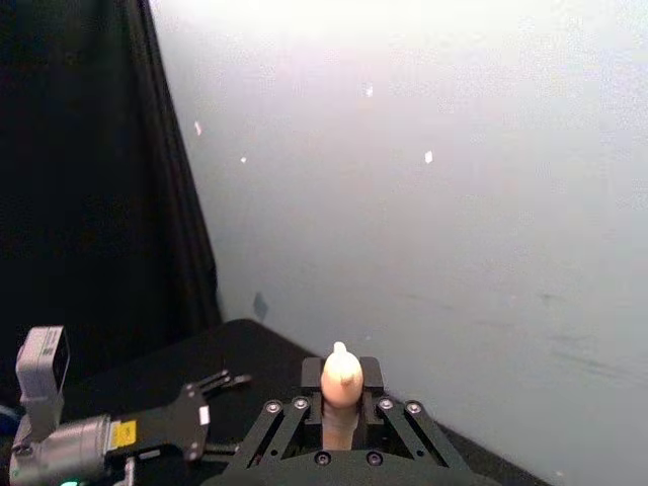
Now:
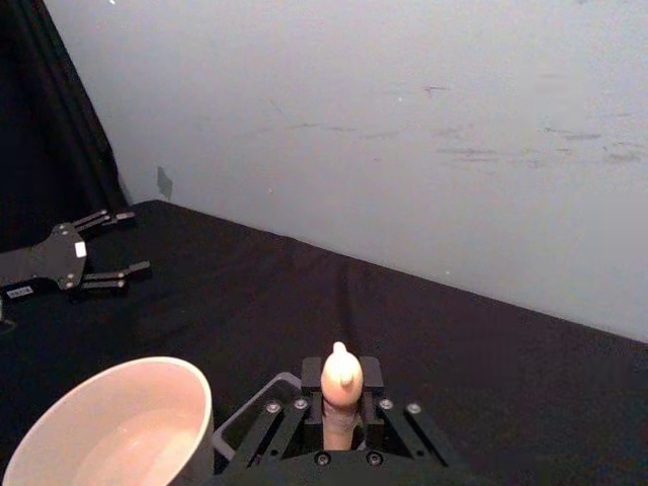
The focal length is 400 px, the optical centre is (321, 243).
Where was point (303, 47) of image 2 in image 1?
[416, 232]
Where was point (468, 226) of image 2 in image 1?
[586, 433]
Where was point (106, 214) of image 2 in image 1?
[226, 374]
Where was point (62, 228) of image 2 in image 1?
[189, 388]
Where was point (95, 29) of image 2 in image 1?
[223, 176]
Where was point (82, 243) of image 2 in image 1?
[205, 408]
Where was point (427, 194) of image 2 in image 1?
[539, 390]
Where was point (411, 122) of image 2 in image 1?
[524, 319]
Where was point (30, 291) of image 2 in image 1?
[158, 453]
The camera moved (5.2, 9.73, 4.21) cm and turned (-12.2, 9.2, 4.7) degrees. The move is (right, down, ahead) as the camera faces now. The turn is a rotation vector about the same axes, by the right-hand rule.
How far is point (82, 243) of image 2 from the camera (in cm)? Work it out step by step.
Match in image 1: (205, 408)
Lens distortion: small
Corrected for the turn = (205, 408) rotated by (12.2, -9.2, -4.7) degrees = (152, 333)
Parallax in y = 333 - 243 = 90 px
Pixels from centre = 333 - 243 = 90 px
Depth = (focal length × move down - pixels from centre × move ahead) / parallax = (400 × 9.73 - 90 × 4.21) / 90 = (3892 - 378.9) / 90 = 3513.1 / 90 = 39.0 cm
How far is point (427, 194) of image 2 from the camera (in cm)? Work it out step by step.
Match in image 1: (539, 390)
Lens distortion: small
Corrected for the turn = (539, 390) rotated by (12.2, -9.2, -4.7) degrees = (460, 279)
Parallax in y = 279 - 194 = 85 px
Pixels from centre = 279 - 243 = 36 px
Depth = (focal length × move down - pixels from centre × move ahead) / parallax = (400 × 9.73 - 36 × 4.21) / 85 = (3892 - 151.56) / 85 = 3740.44 / 85 = 44.0 cm
